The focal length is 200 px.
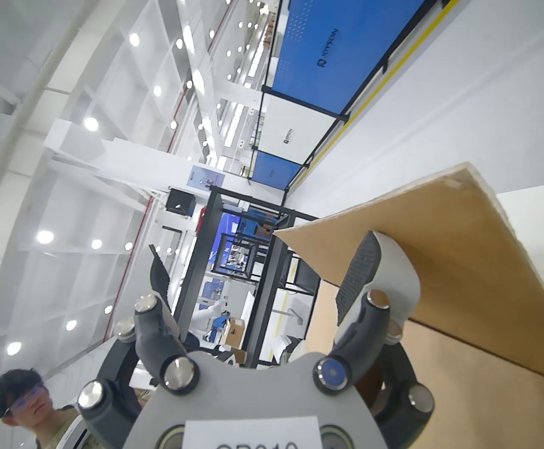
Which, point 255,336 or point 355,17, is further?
point 355,17

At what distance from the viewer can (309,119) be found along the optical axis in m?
2.674

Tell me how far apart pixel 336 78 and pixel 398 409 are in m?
2.668

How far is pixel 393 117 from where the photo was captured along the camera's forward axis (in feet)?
5.195

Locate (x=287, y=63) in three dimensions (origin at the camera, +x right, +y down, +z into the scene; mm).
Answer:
(251, -1670, 2071)

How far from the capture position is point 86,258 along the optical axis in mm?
4636

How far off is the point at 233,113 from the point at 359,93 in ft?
15.479

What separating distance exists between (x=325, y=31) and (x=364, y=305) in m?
2.414

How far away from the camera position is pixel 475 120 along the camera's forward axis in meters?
0.883

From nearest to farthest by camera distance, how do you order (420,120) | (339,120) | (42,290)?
1. (420,120)
2. (339,120)
3. (42,290)

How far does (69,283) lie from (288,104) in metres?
5.571

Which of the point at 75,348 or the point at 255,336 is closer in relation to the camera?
the point at 255,336

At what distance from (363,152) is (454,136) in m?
0.950

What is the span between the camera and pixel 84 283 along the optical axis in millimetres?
4705

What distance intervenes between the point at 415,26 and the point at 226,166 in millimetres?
5225

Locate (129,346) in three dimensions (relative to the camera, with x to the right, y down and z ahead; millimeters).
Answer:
(-52, 48, 79)

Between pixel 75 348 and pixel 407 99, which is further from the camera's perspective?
pixel 75 348

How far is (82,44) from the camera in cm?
311.7

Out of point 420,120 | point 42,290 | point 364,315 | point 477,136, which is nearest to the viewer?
point 364,315

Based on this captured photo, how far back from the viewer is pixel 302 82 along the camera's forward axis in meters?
2.219

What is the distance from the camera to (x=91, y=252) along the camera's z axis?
473.4cm

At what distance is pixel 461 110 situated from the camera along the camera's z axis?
97.2 centimetres

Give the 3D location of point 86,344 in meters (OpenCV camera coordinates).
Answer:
(-4.380, 2.984, 4.960)
